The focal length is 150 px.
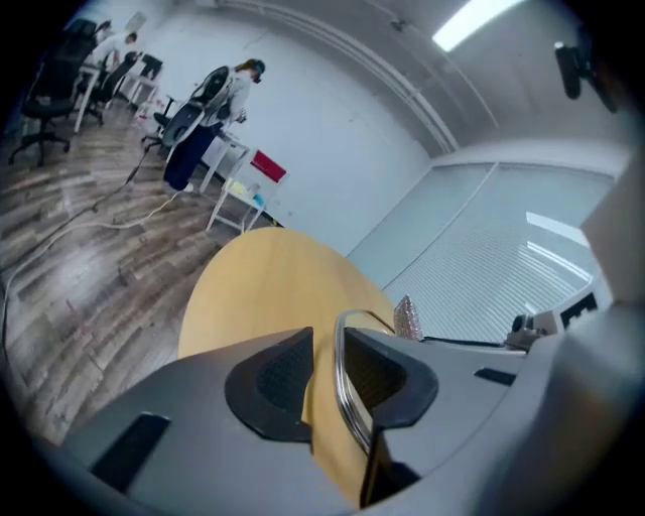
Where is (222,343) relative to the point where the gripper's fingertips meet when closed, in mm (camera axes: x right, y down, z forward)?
(-114, 37, 17)

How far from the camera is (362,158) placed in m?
1.99

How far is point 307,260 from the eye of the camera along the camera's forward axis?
44.5cm

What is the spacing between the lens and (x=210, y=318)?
0.14 m

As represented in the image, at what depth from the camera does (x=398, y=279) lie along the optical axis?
48.09 inches

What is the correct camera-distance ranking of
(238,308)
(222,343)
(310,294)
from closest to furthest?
(222,343) → (238,308) → (310,294)

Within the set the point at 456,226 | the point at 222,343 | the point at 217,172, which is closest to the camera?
the point at 222,343

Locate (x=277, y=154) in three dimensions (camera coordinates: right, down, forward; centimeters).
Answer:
(-68.7, -148.2, 192.6)

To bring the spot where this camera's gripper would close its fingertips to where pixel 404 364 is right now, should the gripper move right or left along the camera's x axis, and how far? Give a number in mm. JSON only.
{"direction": "right", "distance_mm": 24}

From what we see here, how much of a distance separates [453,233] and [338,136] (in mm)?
1967

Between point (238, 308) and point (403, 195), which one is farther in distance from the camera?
point (403, 195)

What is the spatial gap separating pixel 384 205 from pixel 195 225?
7.828ft

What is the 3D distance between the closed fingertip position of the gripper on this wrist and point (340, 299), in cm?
30.4

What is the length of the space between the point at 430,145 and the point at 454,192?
4.714ft

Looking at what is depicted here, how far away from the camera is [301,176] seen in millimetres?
2060

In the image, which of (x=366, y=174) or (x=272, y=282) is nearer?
(x=272, y=282)

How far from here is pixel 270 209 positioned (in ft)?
7.22

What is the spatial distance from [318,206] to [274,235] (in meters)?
1.94

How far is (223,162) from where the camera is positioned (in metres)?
1.85

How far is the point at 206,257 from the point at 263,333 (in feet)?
3.58

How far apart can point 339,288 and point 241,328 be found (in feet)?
1.09

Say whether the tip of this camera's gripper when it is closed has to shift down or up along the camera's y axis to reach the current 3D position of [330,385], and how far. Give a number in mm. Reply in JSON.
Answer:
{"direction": "down", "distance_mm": 127}

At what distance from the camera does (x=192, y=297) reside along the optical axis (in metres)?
0.14

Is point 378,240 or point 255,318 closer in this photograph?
point 255,318

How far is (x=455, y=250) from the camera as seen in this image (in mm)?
911

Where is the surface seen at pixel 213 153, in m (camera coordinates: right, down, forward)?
(-1.717, -1.580, 1.762)

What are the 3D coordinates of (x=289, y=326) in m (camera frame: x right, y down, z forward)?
(-0.053, 0.106, 0.215)
